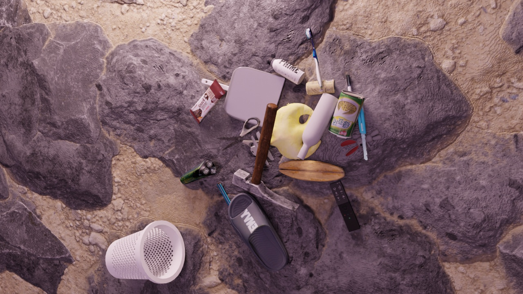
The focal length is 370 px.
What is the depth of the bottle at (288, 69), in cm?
110.4
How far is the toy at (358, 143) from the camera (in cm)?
105.9
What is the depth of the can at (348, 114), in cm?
103.8
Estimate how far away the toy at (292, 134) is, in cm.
110.1
